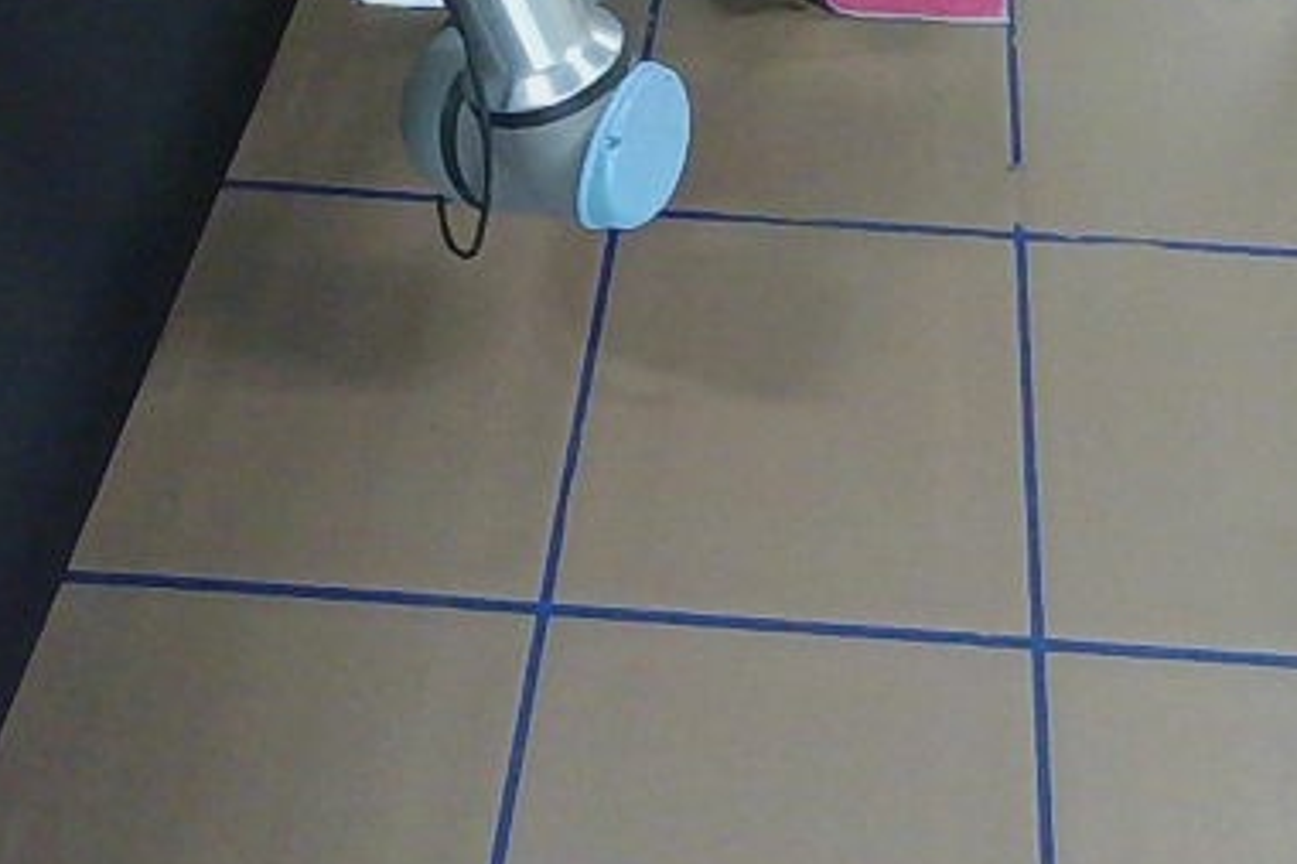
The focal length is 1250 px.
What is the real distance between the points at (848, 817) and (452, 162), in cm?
56.3
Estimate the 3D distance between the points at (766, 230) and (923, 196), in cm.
16.5
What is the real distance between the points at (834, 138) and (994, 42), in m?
0.23
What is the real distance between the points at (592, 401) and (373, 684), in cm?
29.3
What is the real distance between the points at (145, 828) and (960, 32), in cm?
105.9
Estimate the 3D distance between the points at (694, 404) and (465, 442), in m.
0.20
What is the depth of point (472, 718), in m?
0.97
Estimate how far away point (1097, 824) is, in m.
0.93
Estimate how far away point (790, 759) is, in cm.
95.4
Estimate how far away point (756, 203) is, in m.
1.25
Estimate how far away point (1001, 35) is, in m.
1.39
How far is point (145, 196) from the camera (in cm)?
131.6
